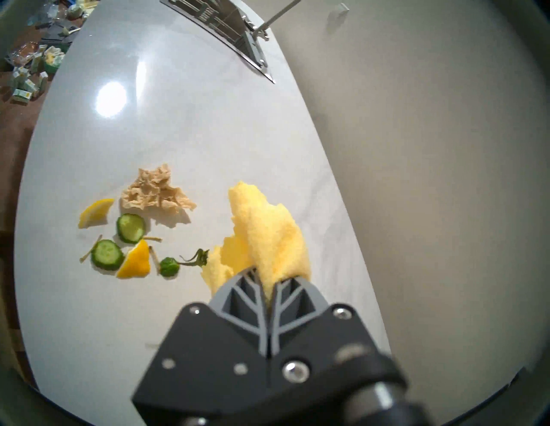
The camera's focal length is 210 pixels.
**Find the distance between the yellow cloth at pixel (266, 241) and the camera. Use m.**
0.100

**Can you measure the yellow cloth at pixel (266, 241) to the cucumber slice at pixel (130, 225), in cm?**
16.5

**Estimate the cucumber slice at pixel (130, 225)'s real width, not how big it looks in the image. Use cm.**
2.7

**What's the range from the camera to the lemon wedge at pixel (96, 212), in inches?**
6.7

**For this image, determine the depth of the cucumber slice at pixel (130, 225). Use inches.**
7.6

